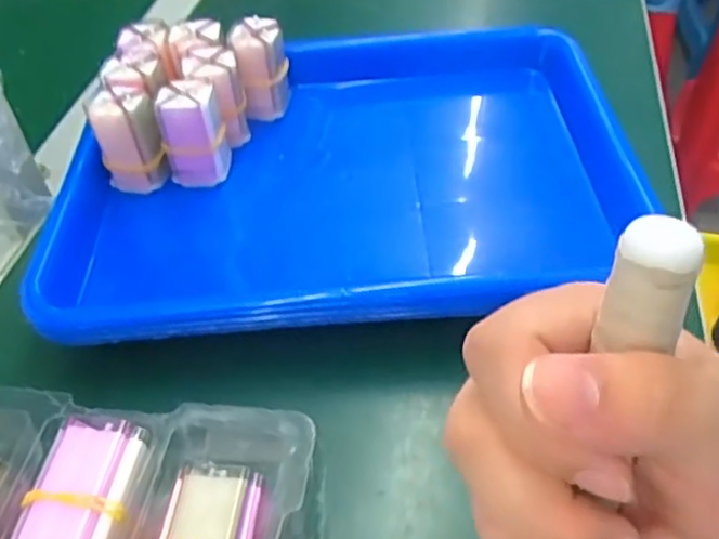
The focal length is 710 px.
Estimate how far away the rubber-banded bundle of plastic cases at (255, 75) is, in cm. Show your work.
Edge pixels: (249, 16), (277, 119)
Real span ≈ 7.2 cm
Apparent span = √((277 − 249)² + (119 − 16)²) = 107 px
Depth = focal length × real span ÷ apparent span = 710 × 7.2 ÷ 107 = 47.8 cm
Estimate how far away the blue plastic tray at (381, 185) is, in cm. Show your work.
Edge pixels: (31, 257), (662, 209)
Real span ≈ 38.7 cm
Apparent span = √((662 − 31)² + (257 − 209)²) = 633 px
Depth = focal length × real span ÷ apparent span = 710 × 38.7 ÷ 633 = 43.4 cm
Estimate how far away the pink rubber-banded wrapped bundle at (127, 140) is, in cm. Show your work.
Edge pixels: (115, 87), (142, 193)
Real span ≈ 6.7 cm
Apparent span = √((142 − 115)² + (193 − 87)²) = 109 px
Depth = focal length × real span ÷ apparent span = 710 × 6.7 ÷ 109 = 43.6 cm
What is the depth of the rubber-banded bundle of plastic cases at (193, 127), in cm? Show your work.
Edge pixels: (179, 80), (208, 187)
Real span ≈ 6.8 cm
Apparent span = √((208 − 179)² + (187 − 80)²) = 111 px
Depth = focal length × real span ÷ apparent span = 710 × 6.8 ÷ 111 = 43.5 cm
